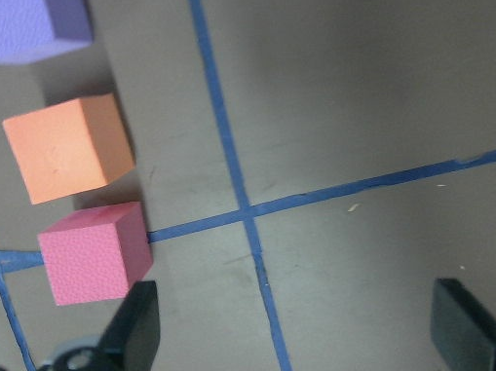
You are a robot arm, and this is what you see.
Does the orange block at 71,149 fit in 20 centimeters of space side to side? yes
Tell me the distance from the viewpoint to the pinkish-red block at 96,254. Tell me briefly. Close to 33.3 centimeters.
